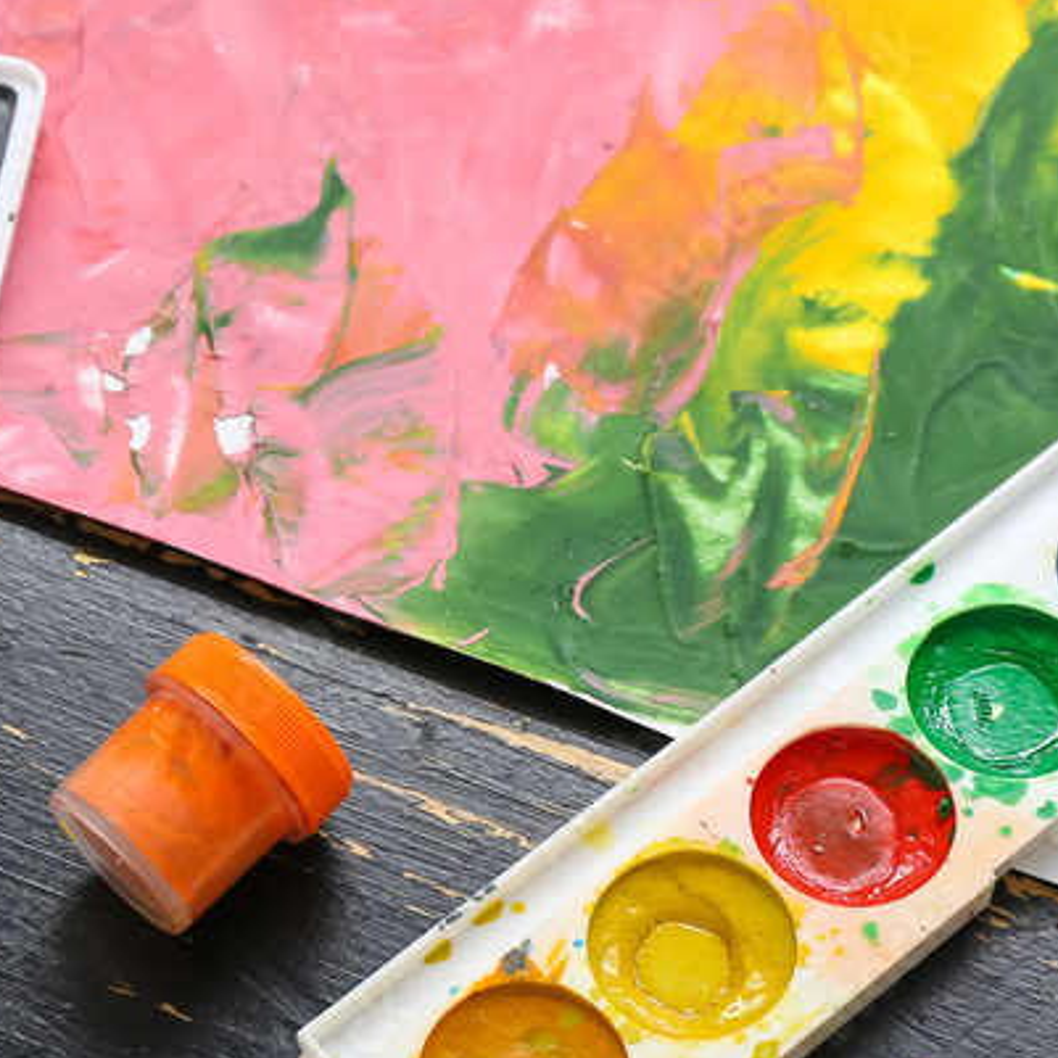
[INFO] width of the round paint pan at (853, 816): 1.1 in
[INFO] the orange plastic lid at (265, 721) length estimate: 1.2 in
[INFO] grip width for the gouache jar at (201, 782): 1.4 in
